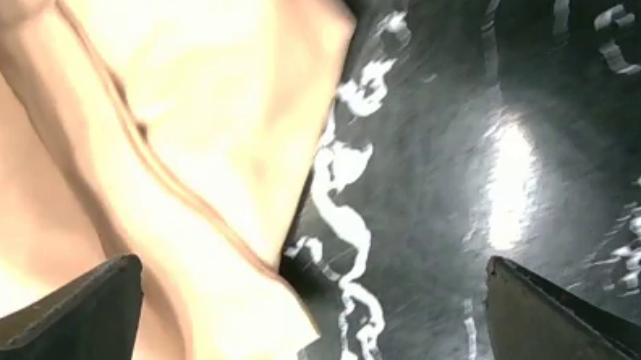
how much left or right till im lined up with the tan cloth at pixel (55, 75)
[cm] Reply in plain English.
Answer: Maybe 10.2 centimetres left.
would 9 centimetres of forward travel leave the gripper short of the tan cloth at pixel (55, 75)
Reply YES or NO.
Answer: YES
